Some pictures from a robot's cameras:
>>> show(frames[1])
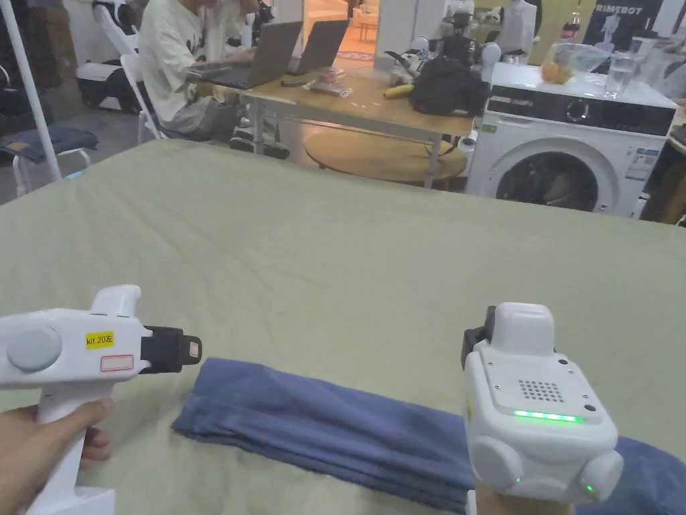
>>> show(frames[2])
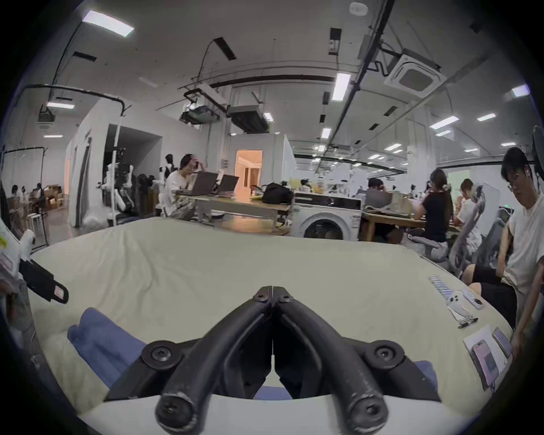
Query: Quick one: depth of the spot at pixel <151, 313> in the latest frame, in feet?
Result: 0.8
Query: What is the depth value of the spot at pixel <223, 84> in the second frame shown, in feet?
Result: 10.4
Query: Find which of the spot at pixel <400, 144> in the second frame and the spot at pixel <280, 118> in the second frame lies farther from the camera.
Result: spot at pixel <280, 118> in the second frame
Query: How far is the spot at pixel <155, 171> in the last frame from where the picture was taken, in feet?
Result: 12.9
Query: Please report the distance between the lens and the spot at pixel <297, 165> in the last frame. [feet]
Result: 25.8
